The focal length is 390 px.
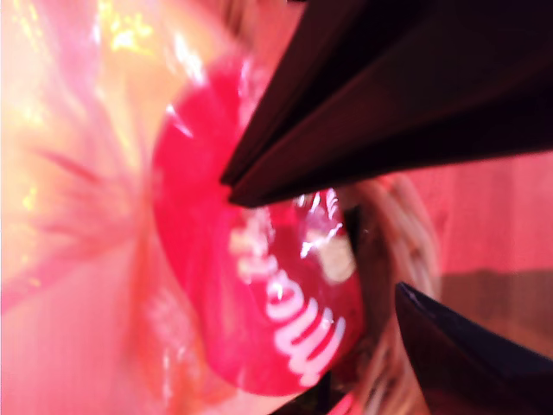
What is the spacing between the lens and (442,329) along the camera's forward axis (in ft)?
0.323

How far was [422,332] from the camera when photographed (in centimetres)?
11.0

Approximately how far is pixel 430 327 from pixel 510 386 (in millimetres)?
30

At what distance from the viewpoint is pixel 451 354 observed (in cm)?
9.5

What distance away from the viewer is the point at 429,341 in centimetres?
10.5

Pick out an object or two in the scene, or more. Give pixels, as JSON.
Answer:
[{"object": "bag", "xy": [260, 302]}]

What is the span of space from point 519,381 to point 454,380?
0.077 feet

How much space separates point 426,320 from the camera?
0.349 ft

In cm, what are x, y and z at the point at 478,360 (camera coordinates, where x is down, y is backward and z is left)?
(3.2, -8.4, -4.2)

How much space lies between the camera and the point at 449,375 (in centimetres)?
9.7

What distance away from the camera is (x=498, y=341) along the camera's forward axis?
0.089 metres

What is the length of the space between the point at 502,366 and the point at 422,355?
0.111 ft

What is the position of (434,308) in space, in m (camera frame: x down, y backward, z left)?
(0.027, -0.109, -0.042)

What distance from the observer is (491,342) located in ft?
0.297
